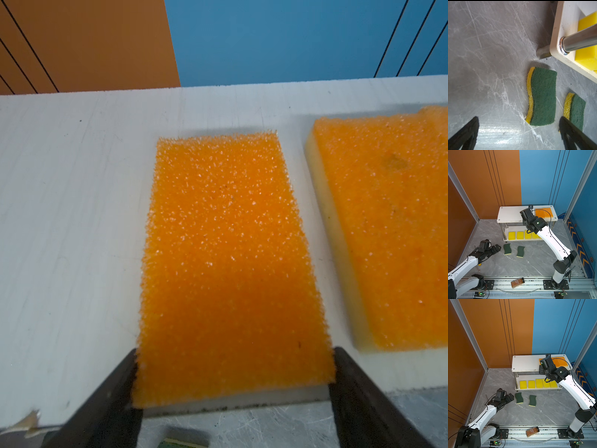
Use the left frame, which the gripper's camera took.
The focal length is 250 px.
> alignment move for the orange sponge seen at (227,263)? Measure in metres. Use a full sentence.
Aiming the tool tip at the orange sponge seen at (227,263) without moving forward requires 0.004 meters left and 0.028 meters up.
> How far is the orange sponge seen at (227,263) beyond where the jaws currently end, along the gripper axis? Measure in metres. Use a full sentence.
The fingertips would draw even with the orange sponge seen at (227,263) after a forward move of 0.018 meters.
